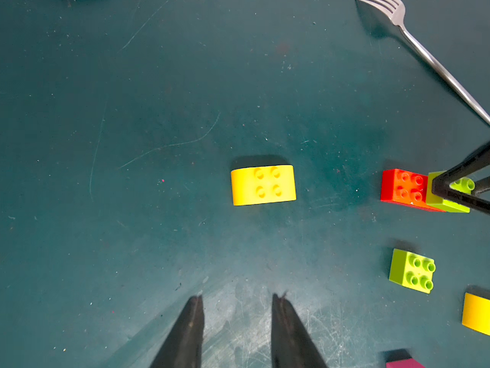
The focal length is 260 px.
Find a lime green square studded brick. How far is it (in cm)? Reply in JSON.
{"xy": [413, 268], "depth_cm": 25.3}
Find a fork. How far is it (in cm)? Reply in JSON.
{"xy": [380, 0], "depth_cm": 29.6}
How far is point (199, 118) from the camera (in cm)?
25.4
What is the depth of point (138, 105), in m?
0.246
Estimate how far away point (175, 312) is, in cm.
22.9
